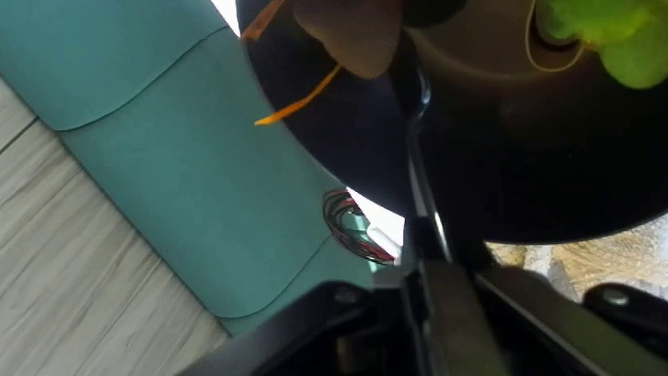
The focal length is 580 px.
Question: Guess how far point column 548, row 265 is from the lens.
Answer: Depth: 31.3cm.

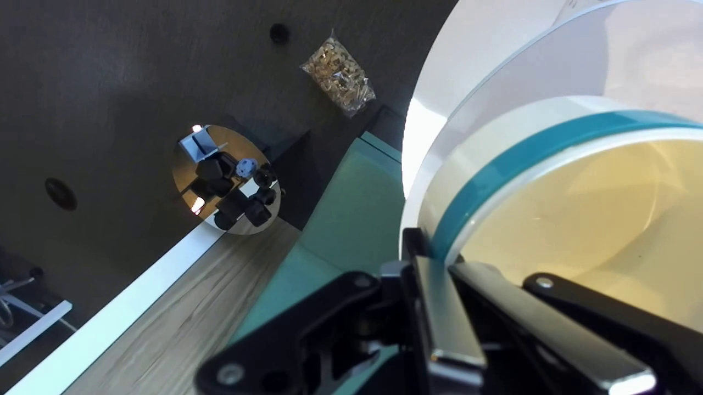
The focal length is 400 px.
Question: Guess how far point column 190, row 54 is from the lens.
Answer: Depth: 169.5cm.

